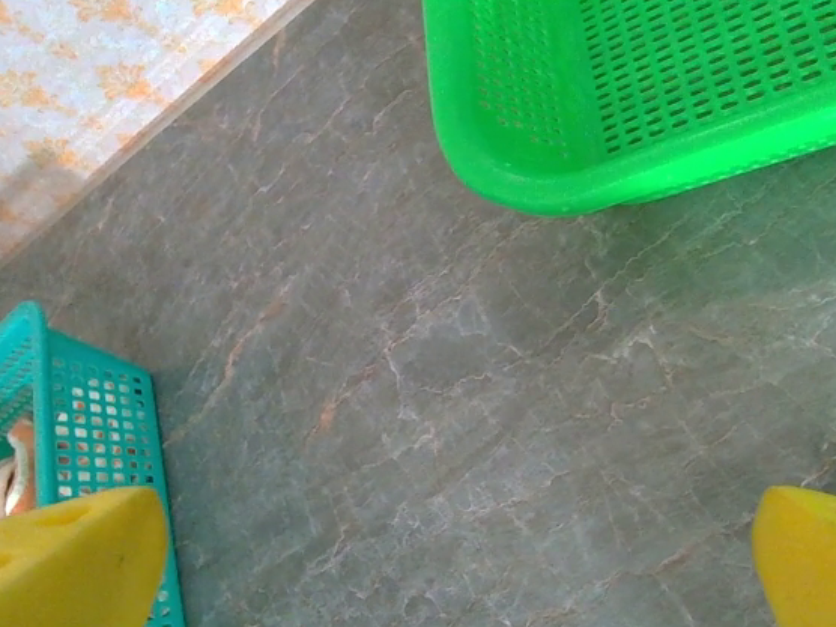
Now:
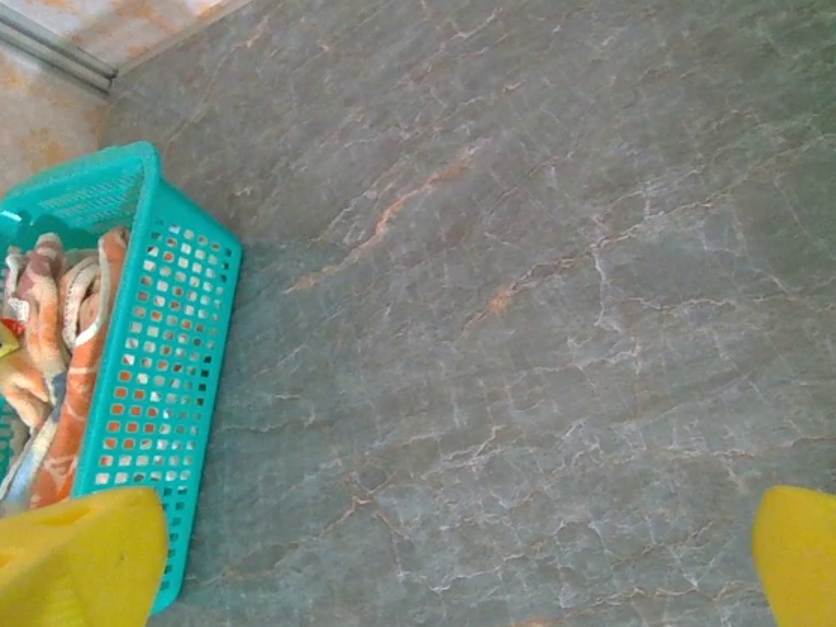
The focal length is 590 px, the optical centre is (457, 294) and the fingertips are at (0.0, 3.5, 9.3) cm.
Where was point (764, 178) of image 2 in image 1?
[491, 267]
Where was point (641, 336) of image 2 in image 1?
[432, 419]
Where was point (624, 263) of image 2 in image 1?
[410, 360]
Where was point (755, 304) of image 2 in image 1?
[504, 372]
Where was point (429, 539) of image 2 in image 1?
out of view
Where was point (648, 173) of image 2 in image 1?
[413, 280]
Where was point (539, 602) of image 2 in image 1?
out of view
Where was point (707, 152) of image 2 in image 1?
[450, 254]
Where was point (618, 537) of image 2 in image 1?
[448, 599]
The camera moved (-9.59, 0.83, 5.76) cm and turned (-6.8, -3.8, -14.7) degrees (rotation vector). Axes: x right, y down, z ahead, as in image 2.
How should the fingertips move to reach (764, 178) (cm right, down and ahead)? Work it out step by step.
Same point in image 1: (491, 267)
Lens distortion: small
Corrected for the turn = (491, 267) rotated by (6.8, 3.8, 14.7) degrees = (546, 211)
Parallax in x = 546 - 764 = -218 px
Pixels from centre = 546 - 457 = 89 px
Depth = (focal length × move right - pixels from centre × move ahead) / parallax = (590 × (-9.59) - 89 × 5.76) / (-218) = (-5658.1 - 512.64) / (-218) = -6170.74 / (-218) = 28.3 cm
Right of the camera ≈ 14.9 cm
Down from the camera ≈ -5.6 cm
Offset = (right, down, depth) - fingertips = (14.9, -5.6, 28.3) - (0.0, 3.5, 9.3) = (14.9, -9.1, 19.0) cm
Between the fingers? no
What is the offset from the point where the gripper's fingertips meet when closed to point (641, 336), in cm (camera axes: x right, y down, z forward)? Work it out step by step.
Same point in image 1: (432, 419)
Lens distortion: small
Corrected for the turn = (432, 419) rotated by (6.8, 3.8, 14.7) degrees = (449, 343)
Parallax in x = 449 - 641 = -192 px
Pixels from centre = 449 - 457 = -8 px
Depth = (focal length × move right - pixels from centre × move ahead) / parallax = (590 × (-9.59) - (-8) × 5.76) / (-192) = (-5658.1 - (-46.08)) / (-192) = -5612.02 / (-192) = 29.2 cm
Right of the camera = (x - centre x) × depth / focal length = (641 - 457) × 29.2 / 590 = 9.1 cm
Down from the camera = (y - centre y) × depth / focal length = (336 - 294) × 29.2 / 590 = 2.1 cm
Offset = (right, down, depth) - fingertips = (9.1, 2.1, 29.2) - (0.0, 3.5, 9.3) = (9.1, -1.4, 19.9) cm
Between the fingers? no
